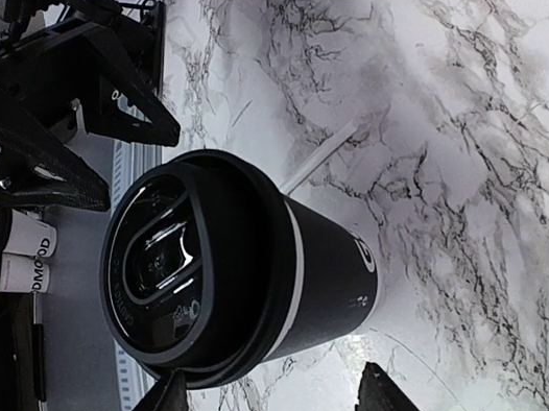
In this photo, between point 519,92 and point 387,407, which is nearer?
point 387,407

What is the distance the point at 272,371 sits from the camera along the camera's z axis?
0.23 m

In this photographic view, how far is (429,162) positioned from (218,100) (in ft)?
0.71

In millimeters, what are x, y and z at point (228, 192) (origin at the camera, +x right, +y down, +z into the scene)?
(-15, -4, 114)

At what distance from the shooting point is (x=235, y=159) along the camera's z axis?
12.1 centimetres

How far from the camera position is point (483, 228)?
0.533 ft

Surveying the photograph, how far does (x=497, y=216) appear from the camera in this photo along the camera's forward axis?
0.16m

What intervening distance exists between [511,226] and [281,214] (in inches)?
4.87

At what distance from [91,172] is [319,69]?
0.612 ft

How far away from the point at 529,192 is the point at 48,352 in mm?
733

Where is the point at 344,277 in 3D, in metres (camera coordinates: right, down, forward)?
(0.029, 0.029, 0.143)

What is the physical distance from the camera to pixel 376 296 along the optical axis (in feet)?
0.61

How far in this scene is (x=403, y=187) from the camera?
0.648 ft

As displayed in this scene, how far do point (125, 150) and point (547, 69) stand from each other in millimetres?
464

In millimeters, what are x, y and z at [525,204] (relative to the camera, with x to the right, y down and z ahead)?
(125, 0, 150)

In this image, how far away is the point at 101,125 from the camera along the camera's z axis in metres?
0.20

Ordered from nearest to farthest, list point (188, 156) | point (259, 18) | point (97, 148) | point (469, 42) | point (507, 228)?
point (188, 156), point (507, 228), point (469, 42), point (259, 18), point (97, 148)

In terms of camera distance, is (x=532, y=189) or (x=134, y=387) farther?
(x=134, y=387)

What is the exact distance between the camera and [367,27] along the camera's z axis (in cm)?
23.6

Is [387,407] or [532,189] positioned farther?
[532,189]

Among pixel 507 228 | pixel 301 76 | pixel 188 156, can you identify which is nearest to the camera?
pixel 188 156

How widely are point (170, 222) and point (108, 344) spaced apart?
14.04 inches

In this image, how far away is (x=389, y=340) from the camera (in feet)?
0.59
